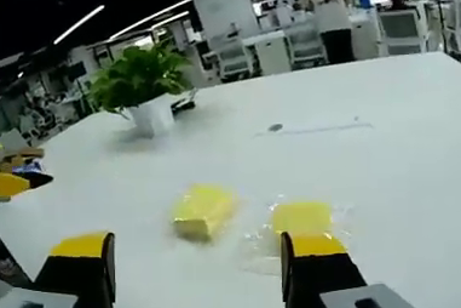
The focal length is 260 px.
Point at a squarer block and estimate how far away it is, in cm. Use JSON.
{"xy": [205, 210], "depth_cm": 37.4}
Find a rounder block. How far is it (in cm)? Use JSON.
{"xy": [301, 217], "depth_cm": 28.6}
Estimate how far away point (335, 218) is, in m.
0.30
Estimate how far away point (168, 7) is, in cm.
551.6
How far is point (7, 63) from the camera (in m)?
4.77
